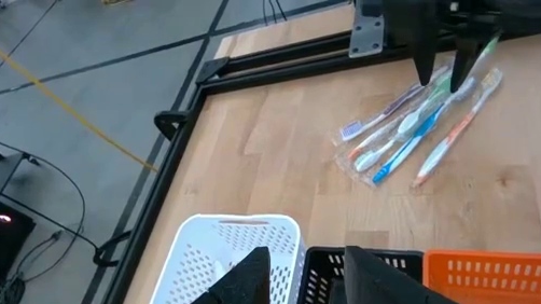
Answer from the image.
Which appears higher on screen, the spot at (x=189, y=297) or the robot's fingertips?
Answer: The robot's fingertips are higher in the image.
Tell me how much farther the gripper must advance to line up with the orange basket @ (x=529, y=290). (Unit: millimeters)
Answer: Still 156 millimeters.
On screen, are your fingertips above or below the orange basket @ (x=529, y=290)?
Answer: In the photo, the fingertips are above the orange basket @ (x=529, y=290).
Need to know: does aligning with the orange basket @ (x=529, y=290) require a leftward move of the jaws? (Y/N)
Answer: N
